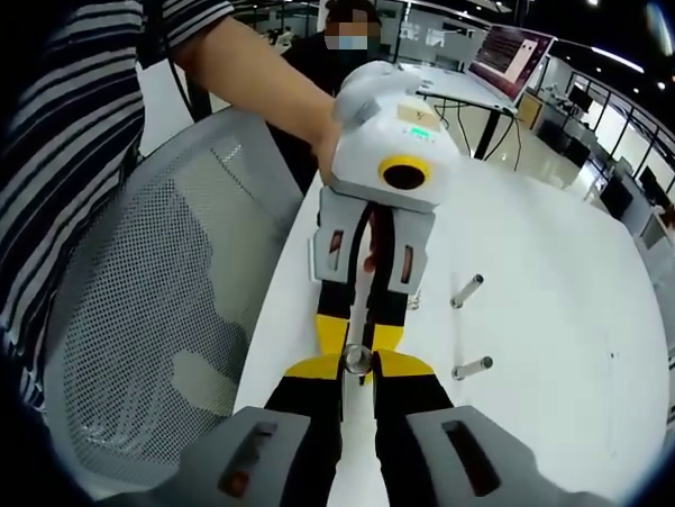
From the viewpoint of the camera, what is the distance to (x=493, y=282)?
0.27 m

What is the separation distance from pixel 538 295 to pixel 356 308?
274 mm

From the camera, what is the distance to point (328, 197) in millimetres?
152

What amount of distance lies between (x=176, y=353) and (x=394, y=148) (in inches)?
9.82

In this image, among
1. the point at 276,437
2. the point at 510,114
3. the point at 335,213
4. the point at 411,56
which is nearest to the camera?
the point at 276,437

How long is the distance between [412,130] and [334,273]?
9.8 cm

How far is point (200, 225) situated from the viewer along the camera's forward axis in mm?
217

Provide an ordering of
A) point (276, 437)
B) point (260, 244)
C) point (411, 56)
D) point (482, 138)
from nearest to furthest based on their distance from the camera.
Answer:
point (276, 437)
point (260, 244)
point (482, 138)
point (411, 56)

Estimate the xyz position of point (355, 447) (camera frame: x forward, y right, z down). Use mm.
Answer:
(161, 13, 175)

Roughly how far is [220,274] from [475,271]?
315 millimetres

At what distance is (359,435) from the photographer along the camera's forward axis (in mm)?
169

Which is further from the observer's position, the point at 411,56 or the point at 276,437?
the point at 411,56

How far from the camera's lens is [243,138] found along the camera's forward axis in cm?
25.1

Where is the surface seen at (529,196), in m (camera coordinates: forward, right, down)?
(0.404, 0.438, -0.131)

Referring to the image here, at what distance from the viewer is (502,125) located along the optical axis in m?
2.88

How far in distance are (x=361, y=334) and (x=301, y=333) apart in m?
0.06

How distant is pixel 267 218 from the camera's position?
30.4 cm

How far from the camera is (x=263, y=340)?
22.5 cm

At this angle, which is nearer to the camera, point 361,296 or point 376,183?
point 376,183

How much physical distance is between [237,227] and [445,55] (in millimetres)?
5764

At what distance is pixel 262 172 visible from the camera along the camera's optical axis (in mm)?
290

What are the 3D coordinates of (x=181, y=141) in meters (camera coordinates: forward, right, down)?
(0.181, -0.158, -0.111)

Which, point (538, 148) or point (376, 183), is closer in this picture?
point (376, 183)
